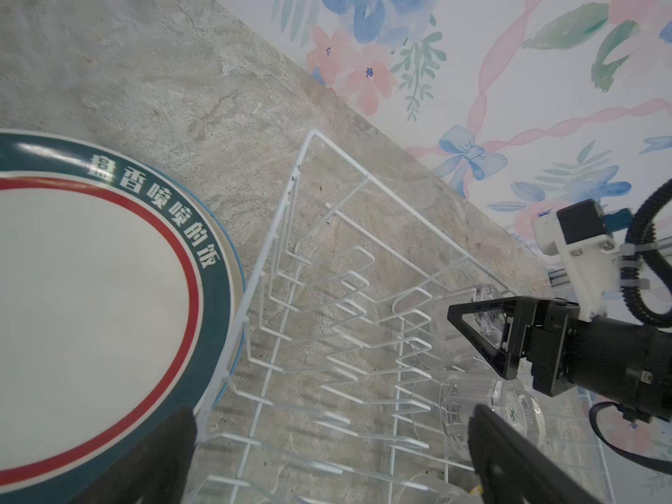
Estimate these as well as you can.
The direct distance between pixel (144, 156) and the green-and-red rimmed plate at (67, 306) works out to six inches.
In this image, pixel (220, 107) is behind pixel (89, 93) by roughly three inches.
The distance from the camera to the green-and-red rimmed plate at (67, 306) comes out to seven inches.
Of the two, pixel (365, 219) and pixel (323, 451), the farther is pixel (365, 219).
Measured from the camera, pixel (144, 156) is ten inches away.
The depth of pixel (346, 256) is fourteen inches.
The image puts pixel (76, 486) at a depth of six inches.
